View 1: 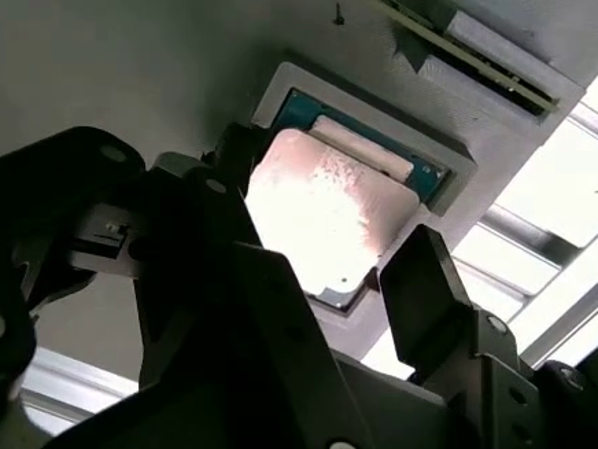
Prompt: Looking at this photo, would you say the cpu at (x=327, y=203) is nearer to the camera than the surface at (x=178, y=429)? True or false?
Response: False

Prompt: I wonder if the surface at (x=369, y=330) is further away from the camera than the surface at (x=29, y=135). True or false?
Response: True

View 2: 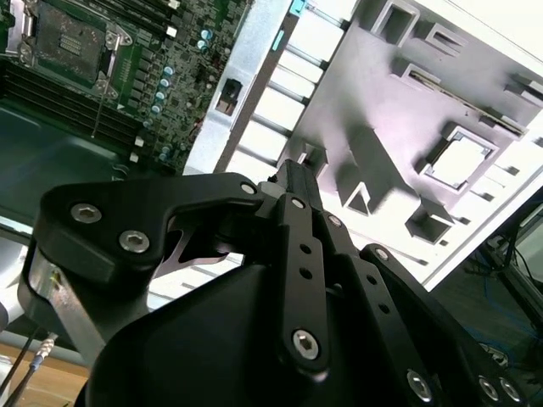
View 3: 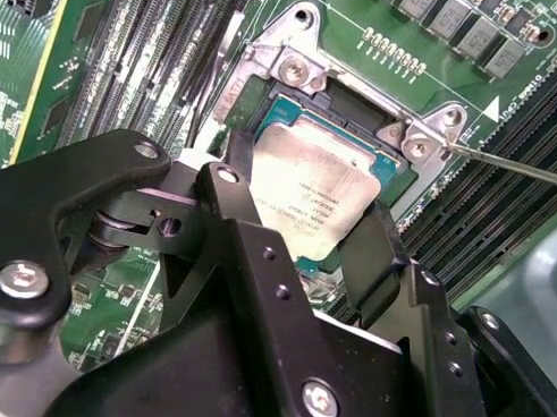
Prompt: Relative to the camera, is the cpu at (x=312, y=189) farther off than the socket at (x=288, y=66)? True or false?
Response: True

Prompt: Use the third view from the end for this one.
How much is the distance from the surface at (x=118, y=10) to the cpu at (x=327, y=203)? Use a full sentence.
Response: The estimated distance from the cpu at (x=327, y=203) to the surface at (x=118, y=10) is 7 cm.

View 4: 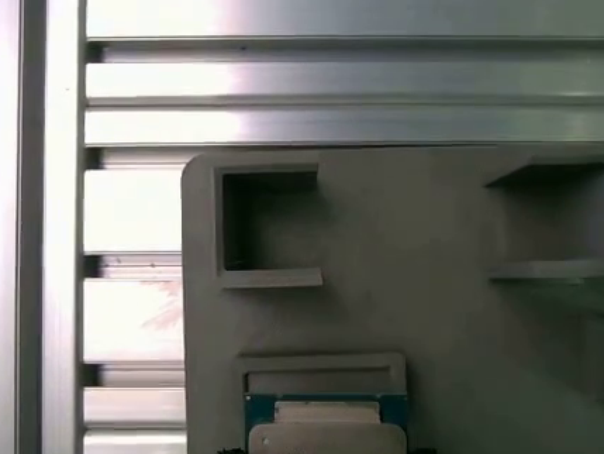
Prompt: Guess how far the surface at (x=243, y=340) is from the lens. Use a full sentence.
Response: The distance between the lens and the surface at (x=243, y=340) is 19 cm.

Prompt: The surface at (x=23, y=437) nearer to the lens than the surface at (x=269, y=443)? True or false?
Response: False

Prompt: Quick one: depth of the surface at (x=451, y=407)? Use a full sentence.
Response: The camera is separated from the surface at (x=451, y=407) by 19 cm.

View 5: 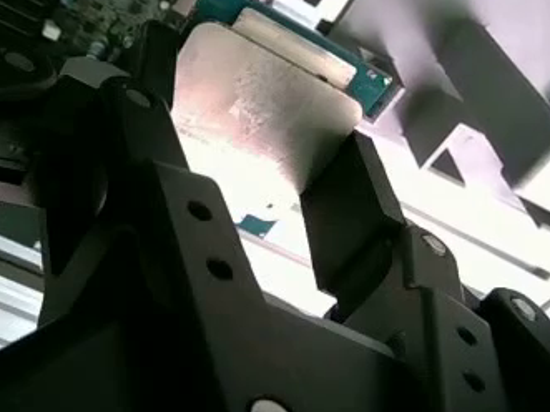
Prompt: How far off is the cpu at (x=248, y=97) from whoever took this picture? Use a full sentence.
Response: The photo places the cpu at (x=248, y=97) at a depth of 14 cm.

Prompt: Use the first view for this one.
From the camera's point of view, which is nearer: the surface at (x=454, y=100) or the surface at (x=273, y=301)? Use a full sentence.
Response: Of the surface at (x=273, y=301) and the surface at (x=454, y=100), the one nearer the lens is the surface at (x=273, y=301).

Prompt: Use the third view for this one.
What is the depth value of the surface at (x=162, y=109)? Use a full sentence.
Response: Seen from the camera, the surface at (x=162, y=109) lies at a depth of 14 cm.

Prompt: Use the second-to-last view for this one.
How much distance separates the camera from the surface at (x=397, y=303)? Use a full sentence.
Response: The distance from the camera to the surface at (x=397, y=303) is 20 cm.

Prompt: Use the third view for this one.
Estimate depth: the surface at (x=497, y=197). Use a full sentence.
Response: From the lens, the surface at (x=497, y=197) is about 16 cm away.

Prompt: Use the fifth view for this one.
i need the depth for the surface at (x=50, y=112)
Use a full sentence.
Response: The range from the camera to the surface at (x=50, y=112) is 11 cm.

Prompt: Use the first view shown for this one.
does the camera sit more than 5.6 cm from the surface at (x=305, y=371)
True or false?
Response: True

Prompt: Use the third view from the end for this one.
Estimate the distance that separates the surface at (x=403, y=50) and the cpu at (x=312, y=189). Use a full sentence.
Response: The distance of the surface at (x=403, y=50) from the cpu at (x=312, y=189) is about 5 cm.

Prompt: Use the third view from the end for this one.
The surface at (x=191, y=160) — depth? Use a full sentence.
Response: The photo places the surface at (x=191, y=160) at a depth of 12 cm.

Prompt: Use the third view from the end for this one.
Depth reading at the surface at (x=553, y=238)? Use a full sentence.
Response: Seen from the camera, the surface at (x=553, y=238) lies at a depth of 17 cm.

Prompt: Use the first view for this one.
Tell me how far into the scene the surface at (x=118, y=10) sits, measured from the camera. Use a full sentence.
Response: Relative to the camera, the surface at (x=118, y=10) sits at a depth of 13 cm.

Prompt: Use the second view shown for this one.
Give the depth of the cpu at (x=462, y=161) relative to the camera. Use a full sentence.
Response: The photo places the cpu at (x=462, y=161) at a depth of 36 cm.

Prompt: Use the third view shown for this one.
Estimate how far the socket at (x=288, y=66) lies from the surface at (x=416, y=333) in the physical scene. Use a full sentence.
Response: The straight-line distance between the surface at (x=416, y=333) and the socket at (x=288, y=66) is 8 cm.

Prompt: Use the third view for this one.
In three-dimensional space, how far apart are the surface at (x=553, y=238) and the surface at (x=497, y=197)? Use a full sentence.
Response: The surface at (x=497, y=197) lies at a distance from the surface at (x=553, y=238) of about 3 cm.

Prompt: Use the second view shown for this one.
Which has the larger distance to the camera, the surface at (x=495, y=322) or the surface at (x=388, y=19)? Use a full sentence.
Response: Given the surface at (x=495, y=322) and the surface at (x=388, y=19), the farther one from the lens is the surface at (x=495, y=322).

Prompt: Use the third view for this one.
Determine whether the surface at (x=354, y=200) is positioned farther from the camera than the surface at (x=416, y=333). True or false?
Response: True

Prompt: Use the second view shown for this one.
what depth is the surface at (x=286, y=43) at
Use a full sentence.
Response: Relative to the camera, the surface at (x=286, y=43) sits at a depth of 31 cm.

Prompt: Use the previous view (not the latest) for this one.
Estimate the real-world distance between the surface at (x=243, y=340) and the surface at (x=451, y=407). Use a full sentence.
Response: A straight line from the surface at (x=243, y=340) to the surface at (x=451, y=407) would be 8 cm long.

